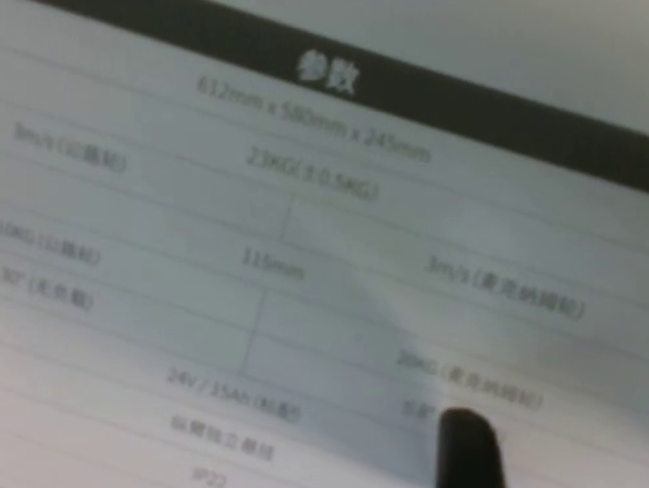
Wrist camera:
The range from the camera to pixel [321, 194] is 128 mm.
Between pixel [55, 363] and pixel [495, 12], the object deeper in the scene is pixel [55, 363].
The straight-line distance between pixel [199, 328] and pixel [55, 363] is 28 mm.
